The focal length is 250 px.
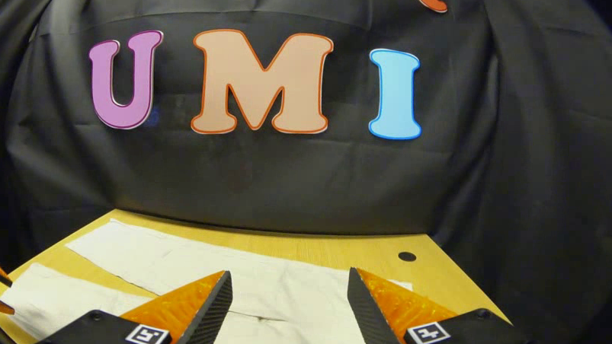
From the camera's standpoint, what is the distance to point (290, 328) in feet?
1.084

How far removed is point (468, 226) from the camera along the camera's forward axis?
2.235 ft

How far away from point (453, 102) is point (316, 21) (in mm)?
431

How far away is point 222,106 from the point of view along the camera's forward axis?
486mm

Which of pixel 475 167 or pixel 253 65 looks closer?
pixel 253 65

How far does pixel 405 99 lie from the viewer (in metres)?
0.543

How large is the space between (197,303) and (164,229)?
0.550m

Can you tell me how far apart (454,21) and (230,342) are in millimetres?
1048

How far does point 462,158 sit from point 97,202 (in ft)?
3.525

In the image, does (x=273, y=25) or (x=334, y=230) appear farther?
(x=334, y=230)

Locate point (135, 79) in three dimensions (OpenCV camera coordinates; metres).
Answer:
(-0.401, -0.251, 0.435)

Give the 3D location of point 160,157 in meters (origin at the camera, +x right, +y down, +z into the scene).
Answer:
(-0.347, -0.038, 0.508)

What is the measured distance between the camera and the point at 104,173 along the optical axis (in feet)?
1.616

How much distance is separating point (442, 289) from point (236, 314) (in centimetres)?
42.2

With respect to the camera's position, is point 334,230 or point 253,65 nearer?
point 253,65

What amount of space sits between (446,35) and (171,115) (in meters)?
0.790

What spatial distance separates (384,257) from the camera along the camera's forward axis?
548 mm

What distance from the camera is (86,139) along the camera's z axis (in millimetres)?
449

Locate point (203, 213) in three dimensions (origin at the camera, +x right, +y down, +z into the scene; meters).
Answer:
(-0.258, 0.121, 0.573)

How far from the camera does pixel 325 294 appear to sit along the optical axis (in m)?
0.421

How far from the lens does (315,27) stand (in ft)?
1.529
